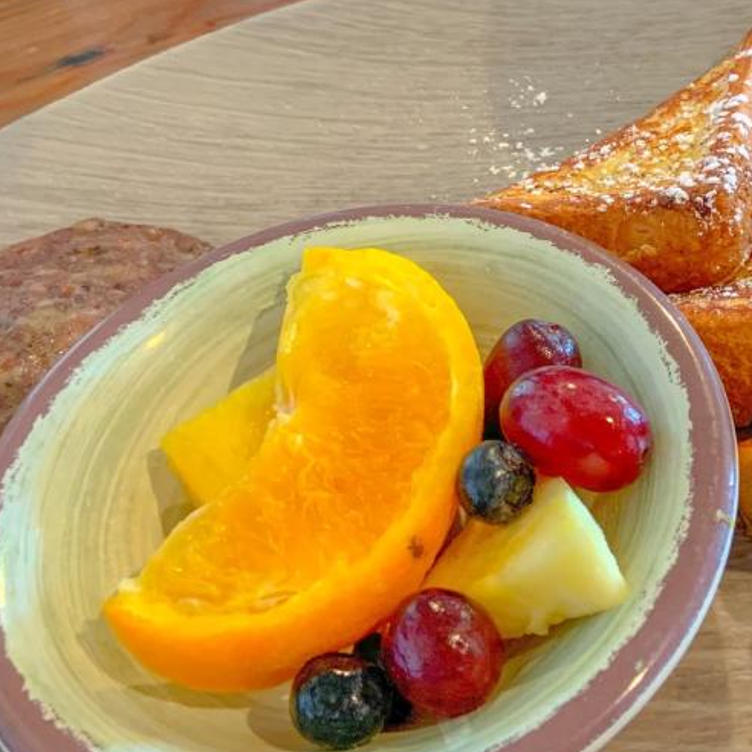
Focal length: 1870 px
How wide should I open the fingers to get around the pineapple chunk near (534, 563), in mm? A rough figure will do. From the image, the width of the pineapple chunk near (534, 563) is estimated at 27 millimeters.
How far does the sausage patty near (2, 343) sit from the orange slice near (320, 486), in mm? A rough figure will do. Taking depth into account, the orange slice near (320, 486) and the sausage patty near (2, 343) are 83 millimeters apart.
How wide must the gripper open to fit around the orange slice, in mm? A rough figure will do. The true width of the orange slice is 30 millimeters.
